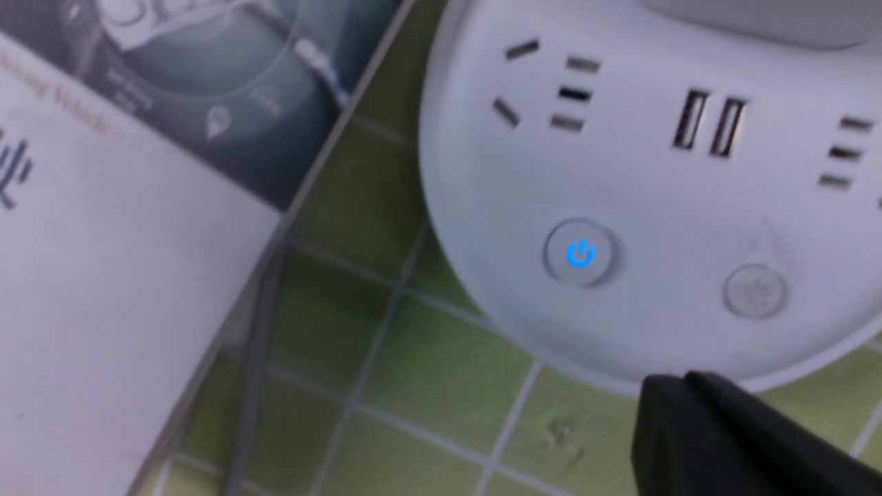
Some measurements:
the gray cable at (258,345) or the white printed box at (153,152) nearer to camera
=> The white printed box.
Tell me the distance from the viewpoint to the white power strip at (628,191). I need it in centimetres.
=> Close to 14.6 centimeters.
